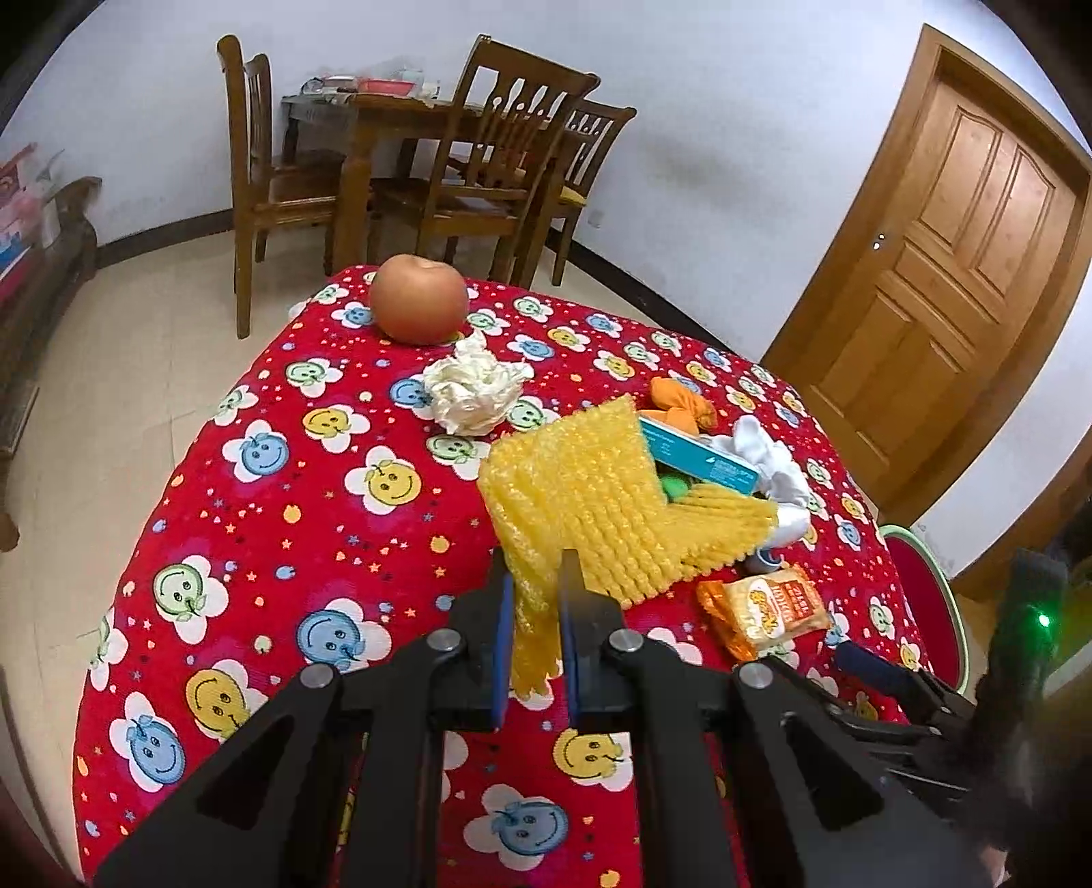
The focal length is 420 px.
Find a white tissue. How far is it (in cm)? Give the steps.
Location: (471, 386)
Opposite edges: (436, 421), (497, 360)
Apparent size = √((497 − 436)² + (421 − 360)²) = 86 px
True size ≈ 4.8 cm
Depth = focal length × true size / apparent size = 420 × 4.8 / 86 = 23.4 cm
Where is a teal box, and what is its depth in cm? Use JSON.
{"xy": [673, 448], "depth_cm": 23.9}
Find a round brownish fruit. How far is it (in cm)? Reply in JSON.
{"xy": [418, 300], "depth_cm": 26.8}
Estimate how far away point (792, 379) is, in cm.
167.3
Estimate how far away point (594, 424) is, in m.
0.152
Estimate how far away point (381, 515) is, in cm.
19.0
